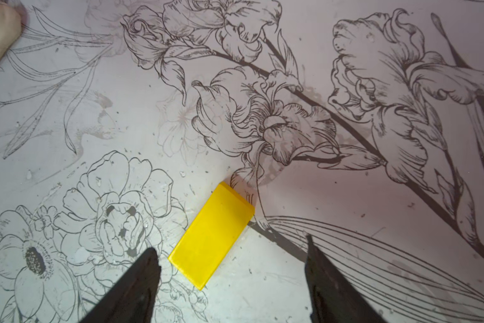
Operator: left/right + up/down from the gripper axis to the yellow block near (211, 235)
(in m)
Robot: left by 0.014 m / down by 0.030 m
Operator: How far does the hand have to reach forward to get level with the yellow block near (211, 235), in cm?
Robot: 3.8 cm
